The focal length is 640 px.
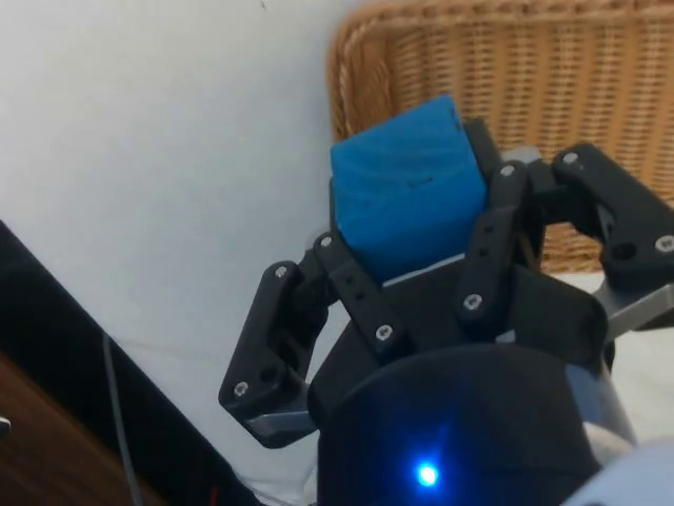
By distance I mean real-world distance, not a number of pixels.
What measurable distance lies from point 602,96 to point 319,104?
0.579ft

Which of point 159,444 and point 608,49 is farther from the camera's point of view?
point 159,444

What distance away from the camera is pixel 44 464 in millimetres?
926

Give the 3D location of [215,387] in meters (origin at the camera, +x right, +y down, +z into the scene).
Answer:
(-0.134, 0.133, 0.695)

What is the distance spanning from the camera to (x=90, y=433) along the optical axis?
900 mm

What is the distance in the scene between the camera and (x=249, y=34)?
1.303 feet

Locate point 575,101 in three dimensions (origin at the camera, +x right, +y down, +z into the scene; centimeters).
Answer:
(14.5, -10.0, 39.6)

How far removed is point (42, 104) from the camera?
454 millimetres

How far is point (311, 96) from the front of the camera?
423mm

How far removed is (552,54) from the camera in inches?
14.86

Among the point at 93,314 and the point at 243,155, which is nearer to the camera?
the point at 243,155

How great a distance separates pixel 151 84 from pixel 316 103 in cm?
11.2

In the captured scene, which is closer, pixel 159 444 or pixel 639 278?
pixel 639 278

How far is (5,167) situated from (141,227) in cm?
10.9

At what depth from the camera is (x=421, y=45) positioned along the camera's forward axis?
38.2cm

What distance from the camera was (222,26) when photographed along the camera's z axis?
0.40 meters

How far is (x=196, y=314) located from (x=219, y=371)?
0.09 metres
